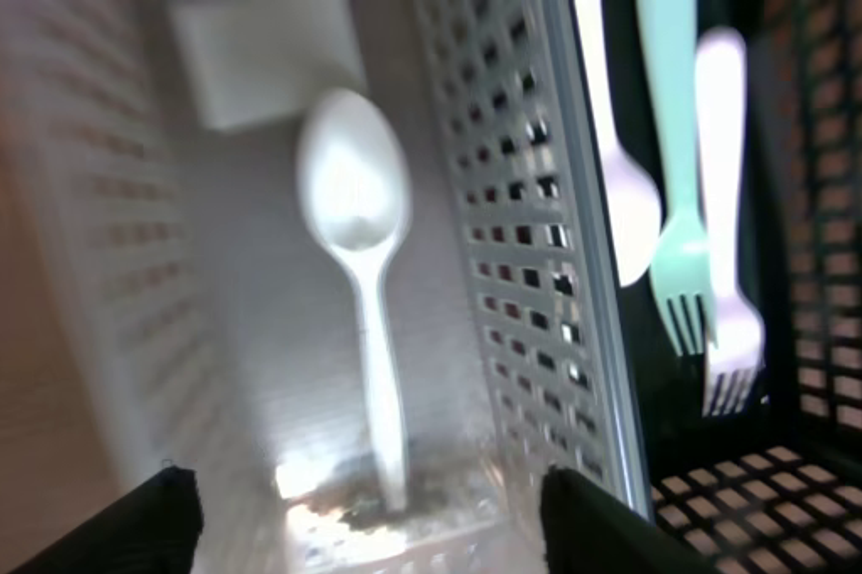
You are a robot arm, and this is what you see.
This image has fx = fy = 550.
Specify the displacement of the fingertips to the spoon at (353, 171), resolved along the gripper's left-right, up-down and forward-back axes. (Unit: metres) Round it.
left by 0.00 m, up by 0.03 m, forward by 0.13 m
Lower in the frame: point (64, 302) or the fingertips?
the fingertips
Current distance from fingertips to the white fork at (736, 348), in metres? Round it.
0.21 m
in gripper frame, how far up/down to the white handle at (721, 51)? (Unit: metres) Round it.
up by 0.07 m
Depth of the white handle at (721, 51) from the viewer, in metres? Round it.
0.21 m
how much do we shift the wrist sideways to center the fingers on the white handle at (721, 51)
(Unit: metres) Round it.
right by 0.14 m
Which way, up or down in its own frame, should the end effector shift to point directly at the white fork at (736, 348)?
down
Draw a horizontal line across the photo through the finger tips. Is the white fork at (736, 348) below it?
no
